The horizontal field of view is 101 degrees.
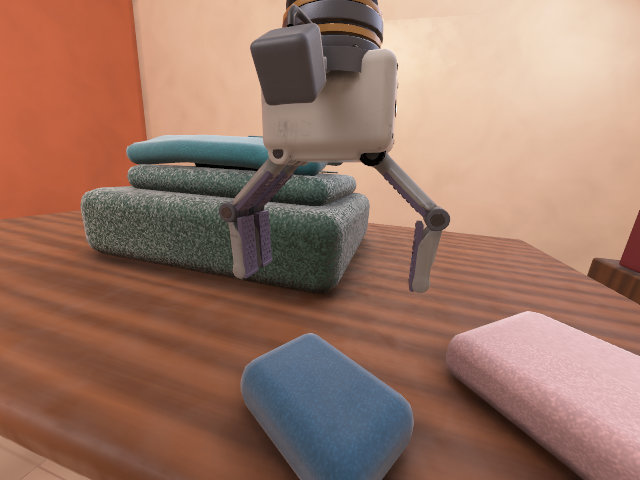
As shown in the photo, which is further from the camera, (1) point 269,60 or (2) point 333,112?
(2) point 333,112

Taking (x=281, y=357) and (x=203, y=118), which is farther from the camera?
(x=203, y=118)

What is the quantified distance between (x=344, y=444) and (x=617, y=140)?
241.7 centimetres

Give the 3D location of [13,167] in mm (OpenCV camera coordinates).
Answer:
(-1979, -468, 1699)

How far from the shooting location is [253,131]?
223.7 centimetres

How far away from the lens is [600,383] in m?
0.212

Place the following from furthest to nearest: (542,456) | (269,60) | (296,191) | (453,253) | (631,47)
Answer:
(631,47)
(453,253)
(296,191)
(542,456)
(269,60)

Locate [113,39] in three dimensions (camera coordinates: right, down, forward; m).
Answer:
(-1.697, -1.648, 2.163)

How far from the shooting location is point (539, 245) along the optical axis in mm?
1848

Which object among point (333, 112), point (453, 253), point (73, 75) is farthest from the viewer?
point (73, 75)

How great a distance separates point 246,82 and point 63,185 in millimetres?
1594

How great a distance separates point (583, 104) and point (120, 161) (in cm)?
346.6

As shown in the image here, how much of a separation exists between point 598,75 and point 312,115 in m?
2.345

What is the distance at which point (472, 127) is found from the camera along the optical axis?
1794 millimetres

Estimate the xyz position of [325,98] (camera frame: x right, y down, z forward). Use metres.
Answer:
(0.003, -0.083, 0.154)

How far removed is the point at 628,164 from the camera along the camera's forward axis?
1.614 m

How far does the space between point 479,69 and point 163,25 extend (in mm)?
2528

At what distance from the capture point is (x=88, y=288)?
16.33 inches

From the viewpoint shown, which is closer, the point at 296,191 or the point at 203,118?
the point at 296,191

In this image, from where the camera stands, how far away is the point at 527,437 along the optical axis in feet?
0.713

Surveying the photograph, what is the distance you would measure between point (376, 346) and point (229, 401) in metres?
0.172

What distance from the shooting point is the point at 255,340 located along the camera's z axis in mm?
316

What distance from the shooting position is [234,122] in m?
2.265
